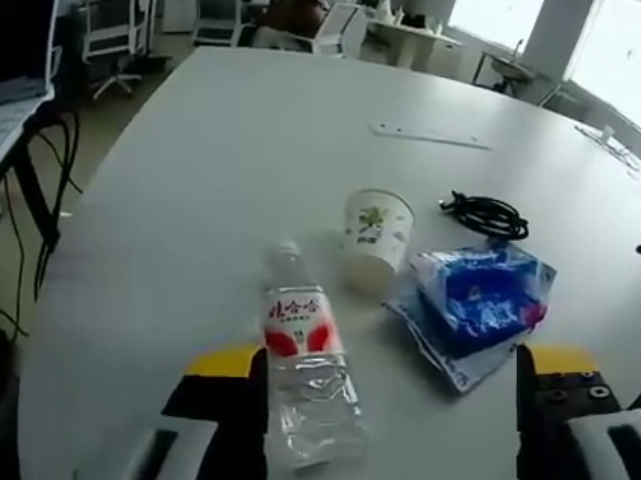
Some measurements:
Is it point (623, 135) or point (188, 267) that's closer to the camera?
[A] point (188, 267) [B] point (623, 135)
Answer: A
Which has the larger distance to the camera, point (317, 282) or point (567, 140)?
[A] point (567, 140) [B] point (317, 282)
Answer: A
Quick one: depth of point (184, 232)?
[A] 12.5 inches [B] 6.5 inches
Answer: A
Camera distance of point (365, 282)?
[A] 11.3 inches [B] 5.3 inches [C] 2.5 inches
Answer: A
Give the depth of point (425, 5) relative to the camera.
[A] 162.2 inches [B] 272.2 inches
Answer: A
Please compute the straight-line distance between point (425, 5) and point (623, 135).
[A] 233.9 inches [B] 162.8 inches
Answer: B
